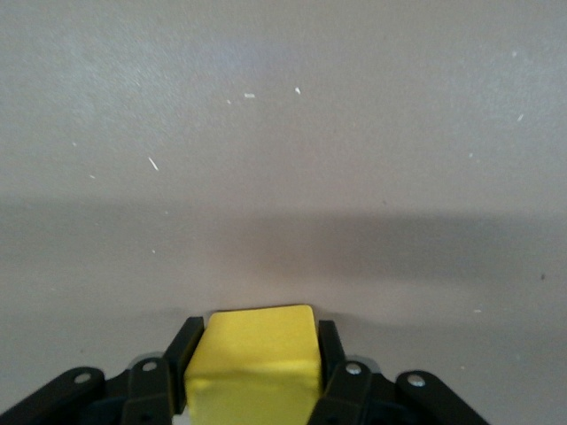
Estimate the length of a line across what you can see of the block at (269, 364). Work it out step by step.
Physical size ≈ 4.9 cm
Edge pixels: (188, 364), (321, 364)
Size in the image = 321 - 188 = 133 px
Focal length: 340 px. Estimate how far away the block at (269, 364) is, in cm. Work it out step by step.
Depth = focal length · physical size / size in the image = 340 · 4.9 / 133 = 12.5 cm
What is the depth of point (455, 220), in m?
0.154
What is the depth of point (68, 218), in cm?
15.8
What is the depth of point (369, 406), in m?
0.099
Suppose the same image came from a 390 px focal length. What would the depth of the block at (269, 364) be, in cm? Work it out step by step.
Depth = focal length · physical size / size in the image = 390 · 4.9 / 133 = 14.4 cm
